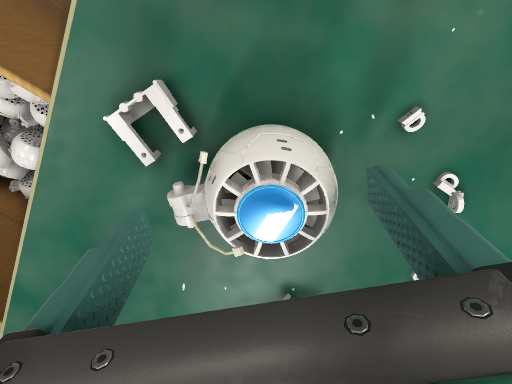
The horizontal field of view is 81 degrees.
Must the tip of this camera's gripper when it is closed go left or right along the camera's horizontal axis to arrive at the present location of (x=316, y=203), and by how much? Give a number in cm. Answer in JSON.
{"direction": "right", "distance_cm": 3.1}

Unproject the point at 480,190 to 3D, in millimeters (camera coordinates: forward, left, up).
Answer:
(188, -140, 1)

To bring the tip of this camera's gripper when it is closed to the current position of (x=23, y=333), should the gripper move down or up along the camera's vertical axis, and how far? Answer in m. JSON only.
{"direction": "down", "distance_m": 0.033}

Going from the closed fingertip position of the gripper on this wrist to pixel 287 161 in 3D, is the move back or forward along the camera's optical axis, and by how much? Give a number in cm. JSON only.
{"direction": "back", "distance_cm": 2.1}

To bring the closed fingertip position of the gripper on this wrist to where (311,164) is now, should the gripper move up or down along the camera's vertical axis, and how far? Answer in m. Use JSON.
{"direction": "up", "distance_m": 0.019}

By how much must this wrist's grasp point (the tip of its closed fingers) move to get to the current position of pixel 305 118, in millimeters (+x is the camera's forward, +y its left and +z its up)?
(20, -29, 49)

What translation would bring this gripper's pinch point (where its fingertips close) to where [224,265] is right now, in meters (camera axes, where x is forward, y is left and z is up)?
(0.070, 0.023, -0.047)

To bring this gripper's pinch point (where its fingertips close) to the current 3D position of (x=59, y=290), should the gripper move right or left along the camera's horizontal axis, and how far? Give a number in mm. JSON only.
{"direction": "left", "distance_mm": 68}

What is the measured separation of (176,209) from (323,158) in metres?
0.083

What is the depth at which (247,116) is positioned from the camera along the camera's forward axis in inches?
6.81

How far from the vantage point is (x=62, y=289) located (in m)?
0.106

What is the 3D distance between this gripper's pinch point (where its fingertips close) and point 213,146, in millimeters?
52

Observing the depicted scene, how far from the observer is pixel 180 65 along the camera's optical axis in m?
0.162

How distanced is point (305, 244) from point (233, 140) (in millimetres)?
63

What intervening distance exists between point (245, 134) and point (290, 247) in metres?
0.063

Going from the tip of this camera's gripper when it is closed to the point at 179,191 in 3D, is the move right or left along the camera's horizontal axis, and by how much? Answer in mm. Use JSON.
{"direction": "left", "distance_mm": 41}

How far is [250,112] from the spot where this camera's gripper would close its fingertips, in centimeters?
5.6

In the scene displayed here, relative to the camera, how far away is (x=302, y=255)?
0.216m

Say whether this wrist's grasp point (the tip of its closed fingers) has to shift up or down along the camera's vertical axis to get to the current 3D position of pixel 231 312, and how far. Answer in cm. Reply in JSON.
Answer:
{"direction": "down", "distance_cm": 1.8}

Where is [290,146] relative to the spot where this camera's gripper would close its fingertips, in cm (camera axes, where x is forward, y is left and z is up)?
(-1.7, -1.6, 2.8)
